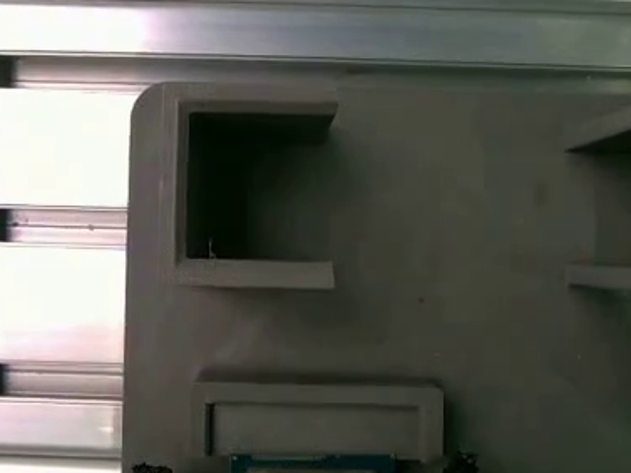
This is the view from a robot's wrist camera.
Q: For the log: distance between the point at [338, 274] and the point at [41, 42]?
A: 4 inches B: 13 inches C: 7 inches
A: A
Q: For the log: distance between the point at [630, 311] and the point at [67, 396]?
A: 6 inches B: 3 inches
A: A
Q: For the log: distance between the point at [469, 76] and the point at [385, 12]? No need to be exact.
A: 1 inch.
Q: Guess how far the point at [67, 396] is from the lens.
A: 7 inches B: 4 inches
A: A
